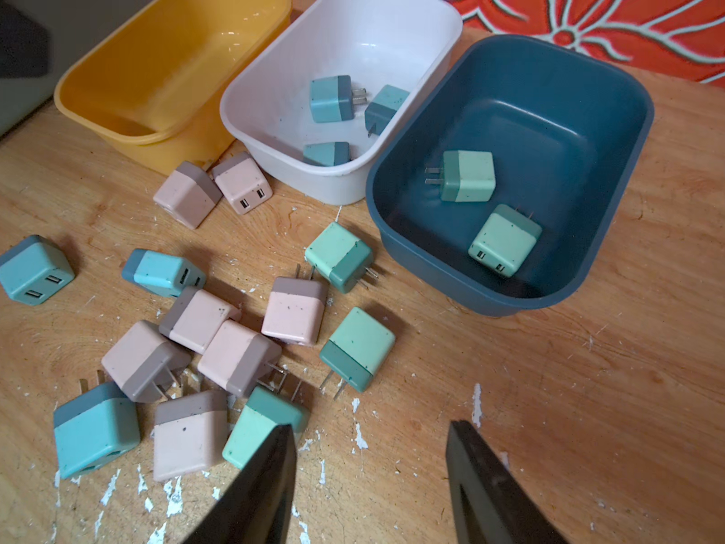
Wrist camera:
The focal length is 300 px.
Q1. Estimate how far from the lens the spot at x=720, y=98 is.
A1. 32 centimeters.

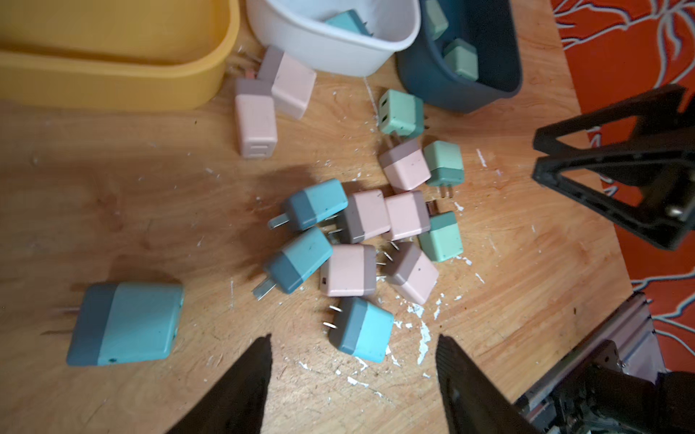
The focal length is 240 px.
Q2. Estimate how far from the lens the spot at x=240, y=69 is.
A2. 22 centimeters.

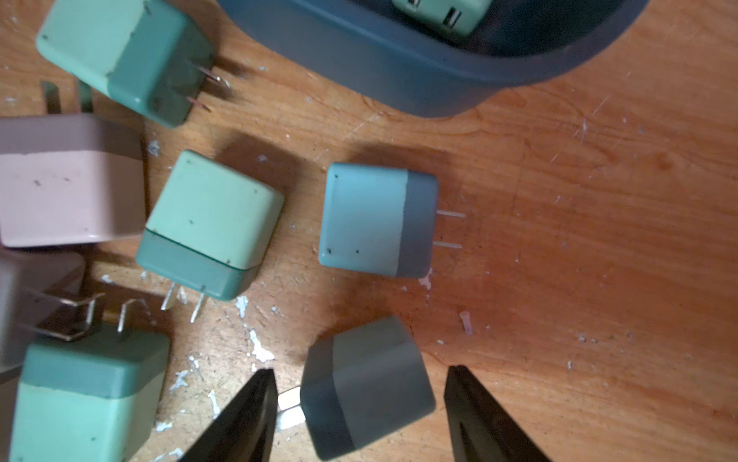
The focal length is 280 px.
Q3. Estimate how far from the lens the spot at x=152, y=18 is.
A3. 10 centimeters.

